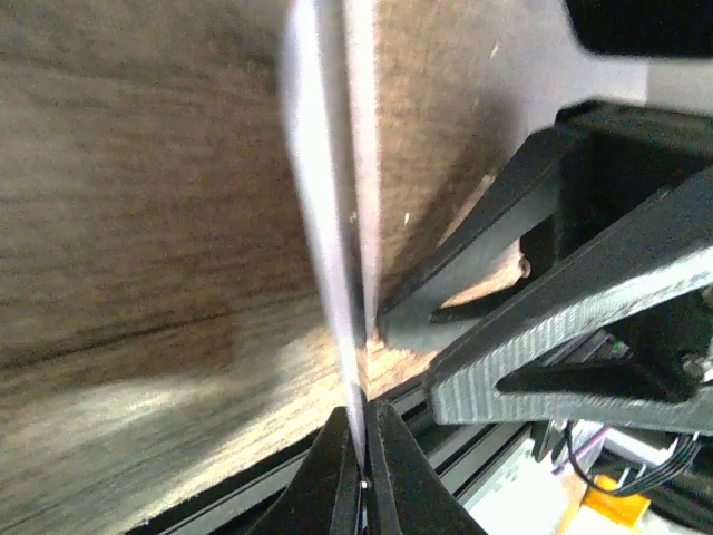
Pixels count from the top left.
Prompt: which one closer to camera, the point at <563, 512> or the point at <601, 198>?
Response: point at <601, 198>

Prompt: which one closer to camera, the point at <433, 167> or the point at <174, 269>?
Response: point at <174, 269>

Prompt: which one closer to camera, the point at <491, 305> or the point at <85, 482>?
Response: point at <85, 482>

Prompt: How far away does the point at <500, 504> sit from the point where this was shot in cm? Digits only.
Response: 27.8

